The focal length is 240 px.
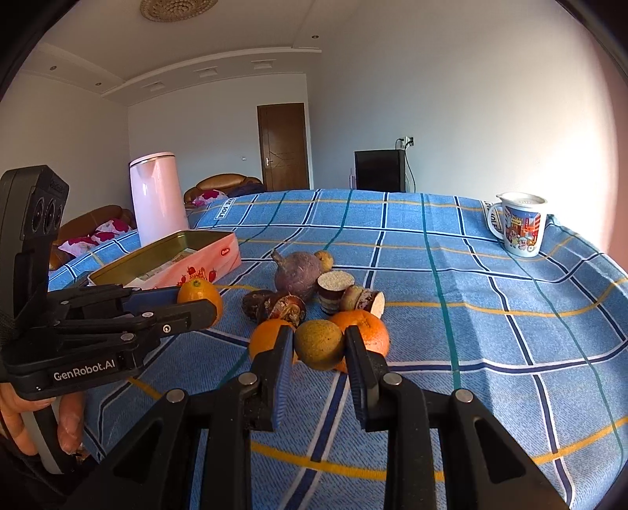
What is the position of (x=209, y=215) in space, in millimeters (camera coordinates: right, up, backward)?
(-281, 142, -575)

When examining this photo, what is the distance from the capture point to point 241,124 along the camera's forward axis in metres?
3.588

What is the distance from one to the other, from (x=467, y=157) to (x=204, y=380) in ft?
4.924

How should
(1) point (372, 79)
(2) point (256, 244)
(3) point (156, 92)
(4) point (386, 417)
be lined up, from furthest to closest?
(3) point (156, 92), (1) point (372, 79), (2) point (256, 244), (4) point (386, 417)

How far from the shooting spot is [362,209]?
46.9cm

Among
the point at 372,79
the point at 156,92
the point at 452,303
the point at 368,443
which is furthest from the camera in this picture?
the point at 156,92

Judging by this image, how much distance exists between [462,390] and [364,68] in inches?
104.79

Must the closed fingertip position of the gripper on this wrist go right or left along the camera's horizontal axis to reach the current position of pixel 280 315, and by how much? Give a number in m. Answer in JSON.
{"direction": "left", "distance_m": 0.029}

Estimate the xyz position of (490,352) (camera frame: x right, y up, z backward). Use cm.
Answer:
(13.4, -6.4, -14.3)

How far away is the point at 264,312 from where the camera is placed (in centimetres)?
18.0

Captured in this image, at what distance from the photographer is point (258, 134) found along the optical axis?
12.401ft

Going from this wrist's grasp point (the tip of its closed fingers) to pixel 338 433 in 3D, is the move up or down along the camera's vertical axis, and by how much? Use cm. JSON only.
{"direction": "down", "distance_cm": 5.5}

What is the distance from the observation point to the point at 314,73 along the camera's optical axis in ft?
9.975

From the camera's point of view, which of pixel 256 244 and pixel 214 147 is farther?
pixel 214 147

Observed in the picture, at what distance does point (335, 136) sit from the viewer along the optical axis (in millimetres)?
2889

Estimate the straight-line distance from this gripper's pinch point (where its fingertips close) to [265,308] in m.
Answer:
0.066

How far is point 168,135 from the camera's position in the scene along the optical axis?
3.203 m

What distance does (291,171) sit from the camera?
168.44 inches

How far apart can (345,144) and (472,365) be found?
3.002 meters

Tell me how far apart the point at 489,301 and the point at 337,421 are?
7.65 inches

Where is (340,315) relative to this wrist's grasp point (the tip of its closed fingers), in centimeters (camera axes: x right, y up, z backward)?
(1.5, 0.6, -3.0)

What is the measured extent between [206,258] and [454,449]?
29.4 centimetres

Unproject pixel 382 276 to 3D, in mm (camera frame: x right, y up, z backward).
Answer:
(76, -7, -271)

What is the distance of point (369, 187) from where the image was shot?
1.982m

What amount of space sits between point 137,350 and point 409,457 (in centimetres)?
10.8

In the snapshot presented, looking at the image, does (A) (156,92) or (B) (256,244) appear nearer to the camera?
(B) (256,244)

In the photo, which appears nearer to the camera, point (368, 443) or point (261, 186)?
point (368, 443)
